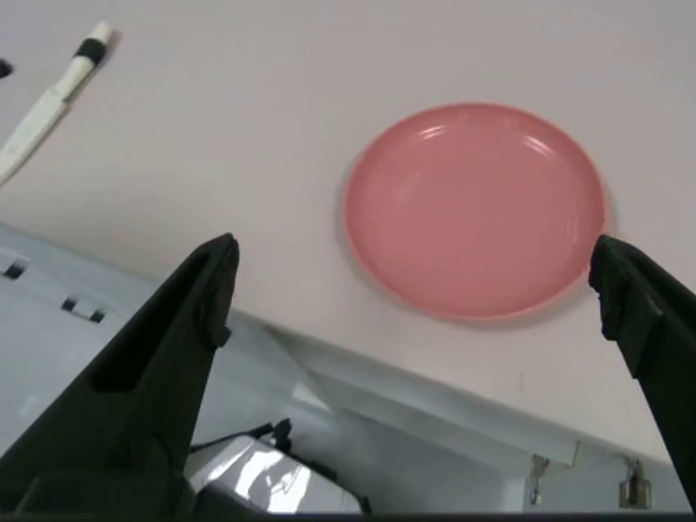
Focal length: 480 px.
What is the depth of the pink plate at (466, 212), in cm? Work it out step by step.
Real span ≈ 16.7 cm
Endpoints: (344, 212), (605, 212)
Span in the image = 605 - 344 = 261 px
Distance = focal length · real span / span in the image = 480 · 16.7 / 261 = 30.7 cm
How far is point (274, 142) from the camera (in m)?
0.379
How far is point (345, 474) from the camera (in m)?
0.971
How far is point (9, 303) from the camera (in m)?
1.263
